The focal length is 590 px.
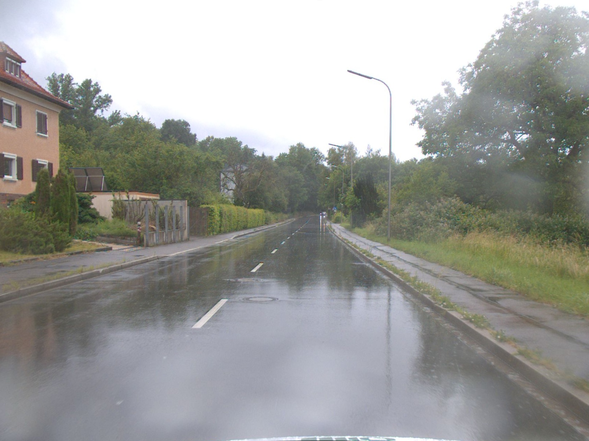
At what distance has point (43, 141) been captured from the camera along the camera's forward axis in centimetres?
3928

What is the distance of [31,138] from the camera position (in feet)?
124

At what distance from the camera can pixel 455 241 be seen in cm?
2322

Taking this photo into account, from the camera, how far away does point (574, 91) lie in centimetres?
3047

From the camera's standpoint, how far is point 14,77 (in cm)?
3710

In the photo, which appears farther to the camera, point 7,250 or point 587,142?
point 587,142

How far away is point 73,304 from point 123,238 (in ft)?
16.1

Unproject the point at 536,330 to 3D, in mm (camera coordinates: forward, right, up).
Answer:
(7342, 3036, -1314)

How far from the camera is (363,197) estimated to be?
58650 millimetres

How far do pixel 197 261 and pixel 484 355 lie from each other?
3895 centimetres

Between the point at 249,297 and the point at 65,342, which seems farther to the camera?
the point at 65,342

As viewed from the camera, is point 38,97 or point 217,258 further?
point 217,258

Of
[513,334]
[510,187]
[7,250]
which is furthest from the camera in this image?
[510,187]

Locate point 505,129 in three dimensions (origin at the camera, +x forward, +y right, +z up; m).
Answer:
(37.65, 13.59, 5.55)

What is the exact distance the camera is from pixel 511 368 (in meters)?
6.34

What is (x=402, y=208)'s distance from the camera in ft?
131

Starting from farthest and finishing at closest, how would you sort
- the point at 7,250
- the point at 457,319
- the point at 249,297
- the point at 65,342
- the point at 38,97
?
the point at 38,97, the point at 65,342, the point at 7,250, the point at 249,297, the point at 457,319

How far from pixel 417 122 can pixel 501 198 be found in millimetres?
7396

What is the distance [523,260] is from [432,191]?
16.4m

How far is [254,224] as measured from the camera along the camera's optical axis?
72.9 m

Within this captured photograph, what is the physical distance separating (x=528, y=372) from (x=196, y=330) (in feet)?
14.2

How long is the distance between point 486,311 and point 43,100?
36052 mm

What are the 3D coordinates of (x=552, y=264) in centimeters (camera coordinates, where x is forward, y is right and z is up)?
(1326, 584, -94)
